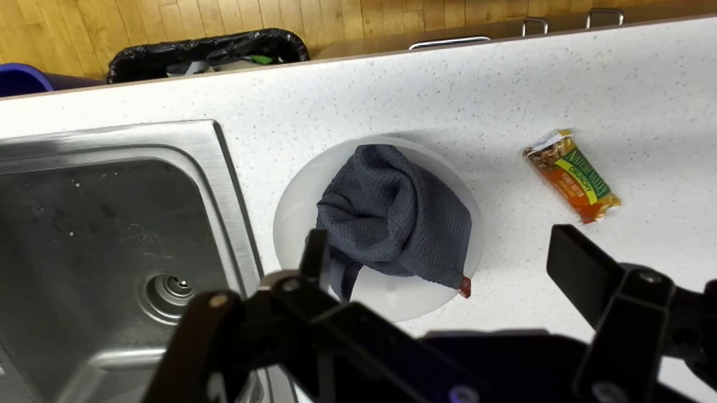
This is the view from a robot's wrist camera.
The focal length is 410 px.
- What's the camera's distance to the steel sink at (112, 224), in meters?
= 0.596
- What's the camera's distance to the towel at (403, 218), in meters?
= 0.370
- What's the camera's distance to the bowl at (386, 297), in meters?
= 0.477
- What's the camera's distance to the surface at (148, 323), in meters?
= 0.683
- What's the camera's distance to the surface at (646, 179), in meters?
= 0.438
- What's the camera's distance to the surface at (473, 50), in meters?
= 0.393
